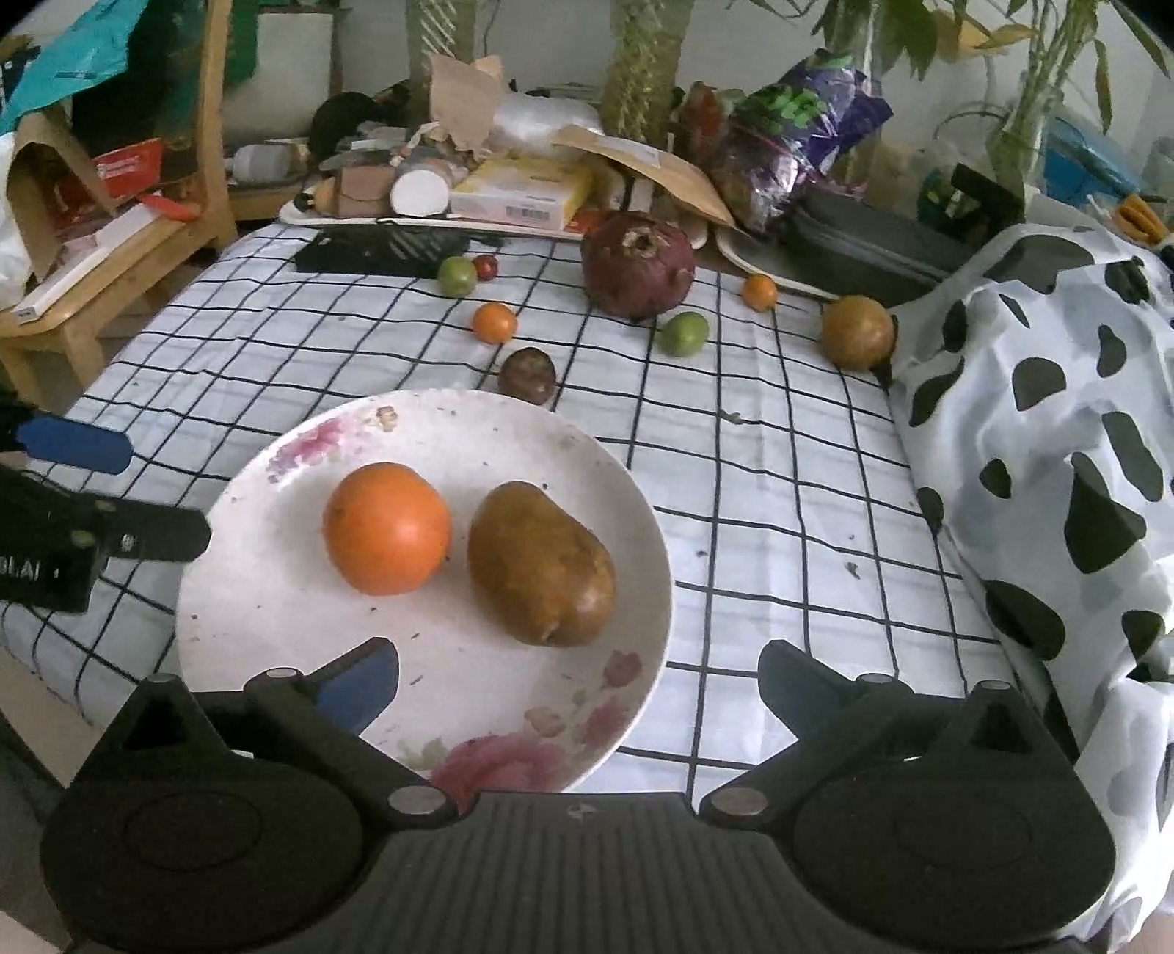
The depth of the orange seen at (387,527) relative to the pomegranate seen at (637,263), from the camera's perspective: closer.
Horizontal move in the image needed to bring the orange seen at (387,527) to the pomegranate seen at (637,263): right.
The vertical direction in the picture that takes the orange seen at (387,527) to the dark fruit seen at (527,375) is up.
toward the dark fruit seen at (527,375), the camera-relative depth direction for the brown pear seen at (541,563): farther
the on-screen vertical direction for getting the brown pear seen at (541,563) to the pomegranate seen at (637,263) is up
